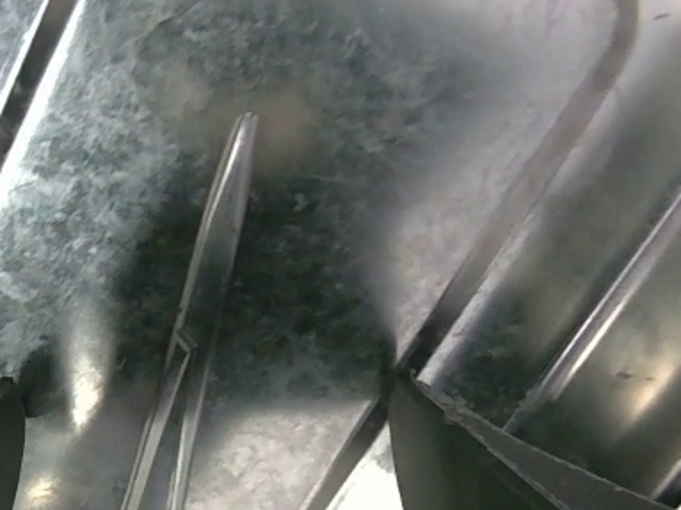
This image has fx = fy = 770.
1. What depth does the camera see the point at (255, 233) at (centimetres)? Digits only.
14.7
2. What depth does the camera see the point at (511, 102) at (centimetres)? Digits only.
14.9
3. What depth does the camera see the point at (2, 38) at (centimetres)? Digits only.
13.2
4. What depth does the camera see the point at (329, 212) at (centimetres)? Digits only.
14.9
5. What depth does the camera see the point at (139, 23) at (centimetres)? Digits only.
13.4
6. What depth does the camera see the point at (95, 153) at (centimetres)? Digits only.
13.8
